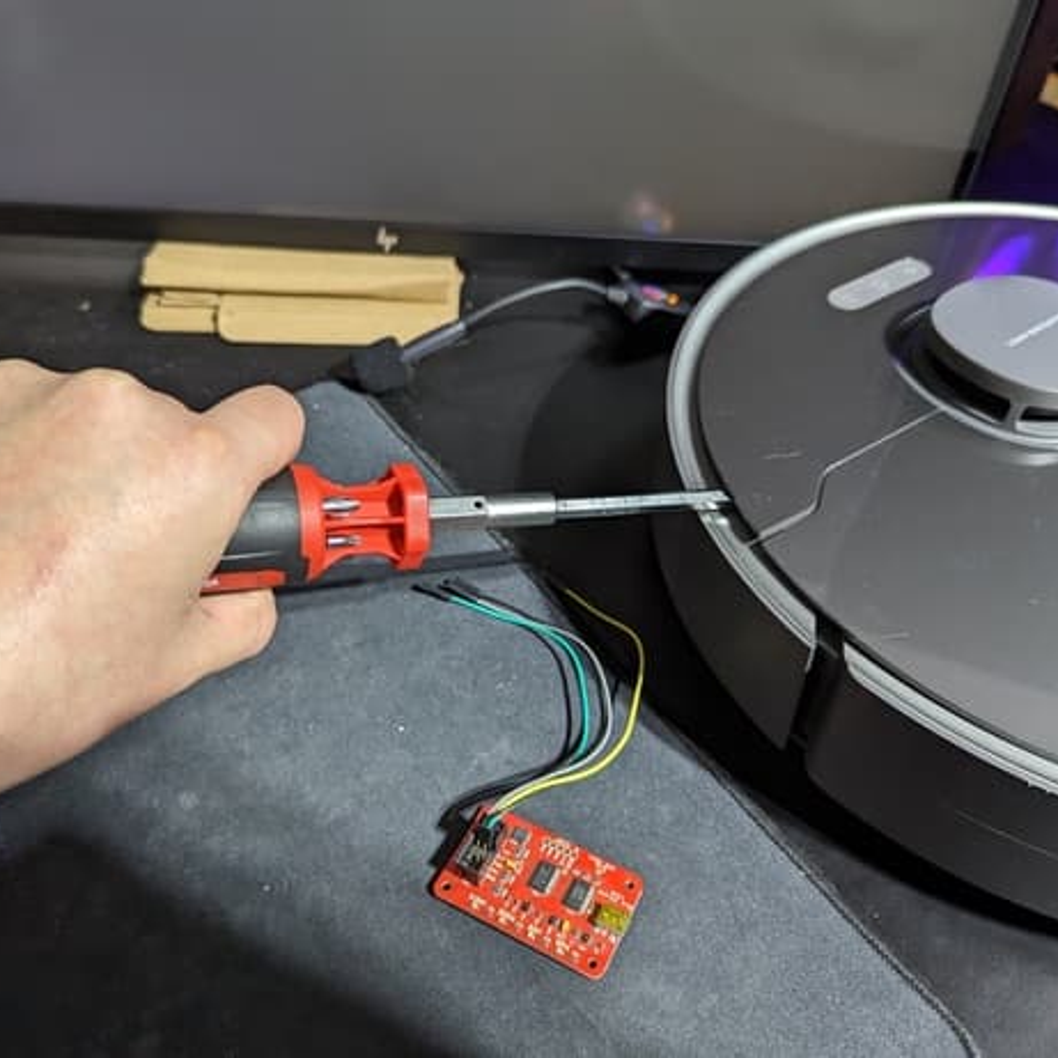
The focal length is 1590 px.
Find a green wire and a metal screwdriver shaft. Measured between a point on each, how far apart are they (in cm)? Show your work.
Green wire: pixel (549, 639), depth ≈ 56.6 cm
Metal screwdriver shaft: pixel (563, 508), depth ≈ 53.0 cm
Offset in the image plane ≈ 4.6 cm
Depth offset = 56.6 - 53.0 = 3.6 cm
Total distance = sqrt(offset in the image plane^2 + depth offset^2) = sqrt(4.6^2 + 3.6^2) = 5.8 cm
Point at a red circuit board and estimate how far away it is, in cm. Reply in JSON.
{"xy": [542, 893], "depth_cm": 49.7}
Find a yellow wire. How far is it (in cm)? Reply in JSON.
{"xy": [625, 730], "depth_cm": 54.1}
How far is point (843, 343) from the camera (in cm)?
58.3
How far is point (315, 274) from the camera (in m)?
0.690
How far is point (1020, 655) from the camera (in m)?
0.481
